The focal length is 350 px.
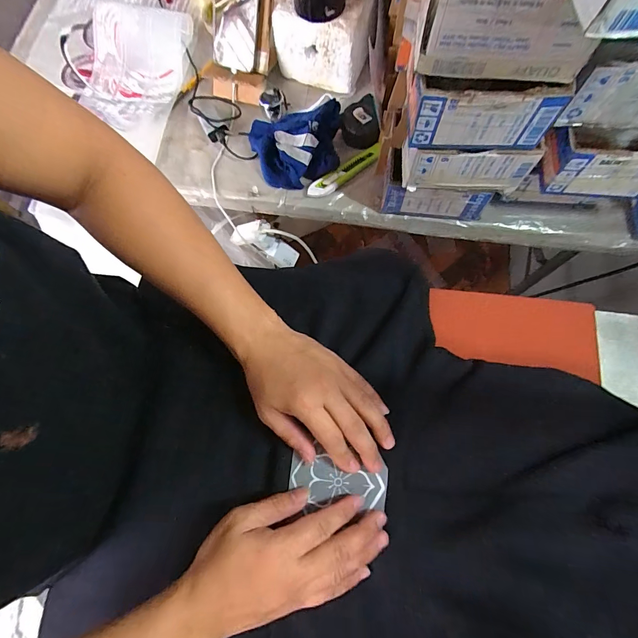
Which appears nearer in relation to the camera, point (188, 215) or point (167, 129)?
point (188, 215)

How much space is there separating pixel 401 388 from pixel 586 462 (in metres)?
0.176

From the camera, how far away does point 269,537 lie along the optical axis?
0.278 metres

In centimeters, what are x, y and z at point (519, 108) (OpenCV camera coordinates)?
(20.6, -21.6, 35.6)

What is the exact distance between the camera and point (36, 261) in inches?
8.77

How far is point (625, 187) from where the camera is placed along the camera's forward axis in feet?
1.501

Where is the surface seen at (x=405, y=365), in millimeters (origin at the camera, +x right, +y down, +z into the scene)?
(89, 47, 358)

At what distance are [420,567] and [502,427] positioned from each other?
0.474 feet

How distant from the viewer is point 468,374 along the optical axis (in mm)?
345

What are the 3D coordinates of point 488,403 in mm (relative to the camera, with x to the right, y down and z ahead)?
(164, 81, 334)

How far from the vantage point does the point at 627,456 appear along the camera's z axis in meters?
0.312

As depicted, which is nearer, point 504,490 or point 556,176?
point 504,490

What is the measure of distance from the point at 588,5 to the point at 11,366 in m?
0.450

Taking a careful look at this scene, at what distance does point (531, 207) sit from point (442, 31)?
1.181ft

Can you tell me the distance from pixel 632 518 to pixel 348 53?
2.345 feet

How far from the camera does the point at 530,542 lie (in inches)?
11.82

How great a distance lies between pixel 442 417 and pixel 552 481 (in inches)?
4.31

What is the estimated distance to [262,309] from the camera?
0.338 metres

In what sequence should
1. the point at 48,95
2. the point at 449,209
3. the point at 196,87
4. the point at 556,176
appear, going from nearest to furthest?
1. the point at 48,95
2. the point at 556,176
3. the point at 449,209
4. the point at 196,87

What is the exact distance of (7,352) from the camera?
0.205m

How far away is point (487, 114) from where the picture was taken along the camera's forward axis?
365mm

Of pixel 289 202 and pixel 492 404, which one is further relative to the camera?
pixel 289 202

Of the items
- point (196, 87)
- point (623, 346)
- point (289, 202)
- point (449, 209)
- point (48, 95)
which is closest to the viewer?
point (48, 95)
